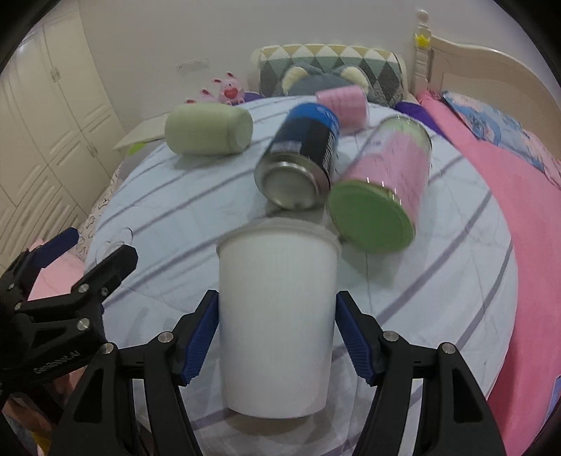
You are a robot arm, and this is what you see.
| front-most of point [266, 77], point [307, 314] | point [307, 314] |
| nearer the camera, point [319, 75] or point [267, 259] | point [267, 259] |
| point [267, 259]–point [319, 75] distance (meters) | 0.90 |
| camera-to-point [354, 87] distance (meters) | 0.23 |
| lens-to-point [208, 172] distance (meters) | 0.25 |
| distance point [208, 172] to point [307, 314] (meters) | 0.22 |
